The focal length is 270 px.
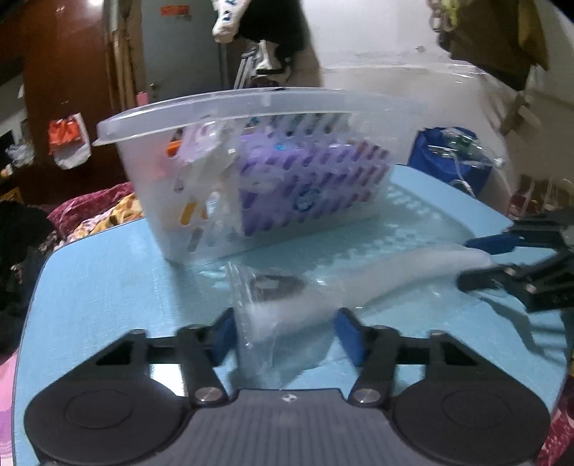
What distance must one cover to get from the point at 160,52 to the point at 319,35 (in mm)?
1679

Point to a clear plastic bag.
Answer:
(298, 308)

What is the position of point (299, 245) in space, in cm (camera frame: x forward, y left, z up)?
(23.5, -1.1, 0.8)

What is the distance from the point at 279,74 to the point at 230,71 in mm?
1357

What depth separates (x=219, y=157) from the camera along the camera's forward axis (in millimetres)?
167

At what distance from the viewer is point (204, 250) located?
210mm

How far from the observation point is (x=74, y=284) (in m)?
0.192

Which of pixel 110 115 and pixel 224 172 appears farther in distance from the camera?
pixel 110 115

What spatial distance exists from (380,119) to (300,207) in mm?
105

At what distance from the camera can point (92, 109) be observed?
57.07 inches

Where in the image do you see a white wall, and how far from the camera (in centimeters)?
(395, 65), 71.6 centimeters

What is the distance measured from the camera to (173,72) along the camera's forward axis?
73.39 inches

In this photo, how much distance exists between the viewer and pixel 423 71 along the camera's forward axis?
0.636 m

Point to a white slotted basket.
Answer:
[251, 172]

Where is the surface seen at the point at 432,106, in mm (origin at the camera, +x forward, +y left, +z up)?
(675, -472, 480)

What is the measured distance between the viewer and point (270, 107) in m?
0.148

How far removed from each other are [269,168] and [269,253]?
0.072 m

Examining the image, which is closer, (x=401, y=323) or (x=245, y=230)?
(x=401, y=323)

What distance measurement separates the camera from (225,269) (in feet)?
0.688

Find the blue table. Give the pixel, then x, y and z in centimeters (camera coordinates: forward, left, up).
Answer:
(108,272), at (20.6, 16.4, -1.7)

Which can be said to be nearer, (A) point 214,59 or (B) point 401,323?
(B) point 401,323
